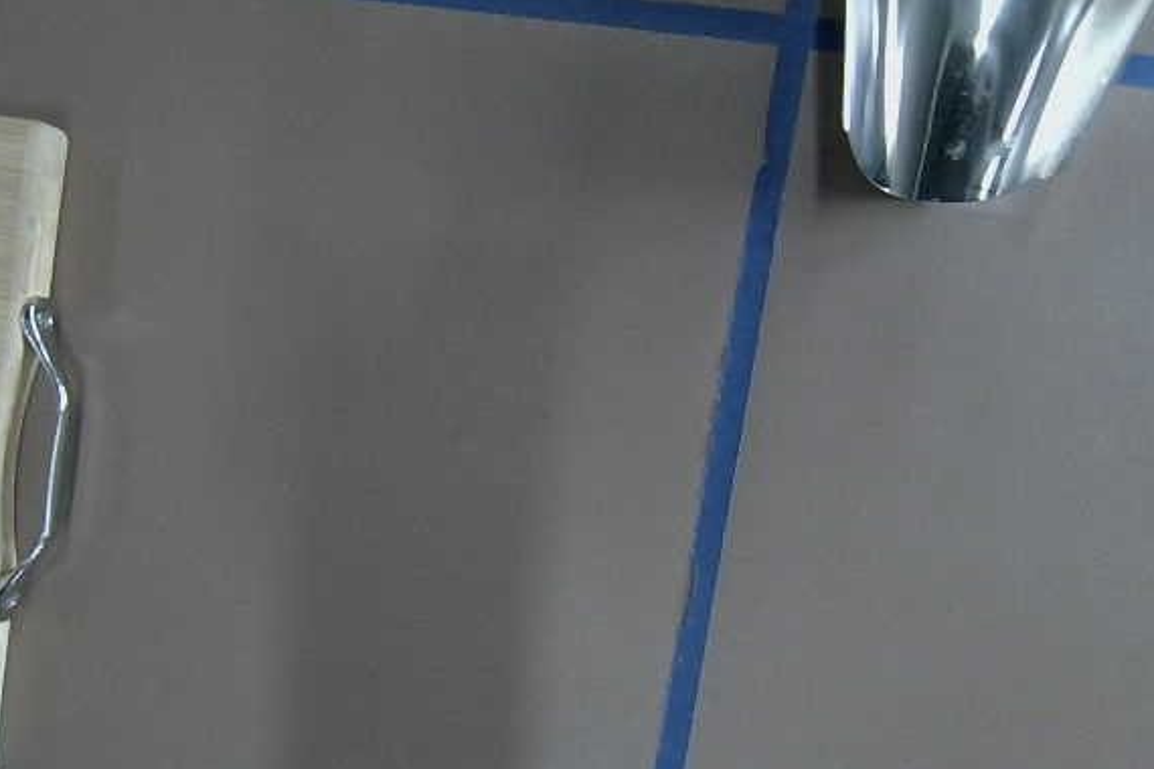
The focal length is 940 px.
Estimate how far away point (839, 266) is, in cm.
31.6
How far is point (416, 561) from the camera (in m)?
0.337
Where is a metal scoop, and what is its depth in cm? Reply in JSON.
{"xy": [974, 55], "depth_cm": 29.0}
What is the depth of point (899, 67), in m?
0.295
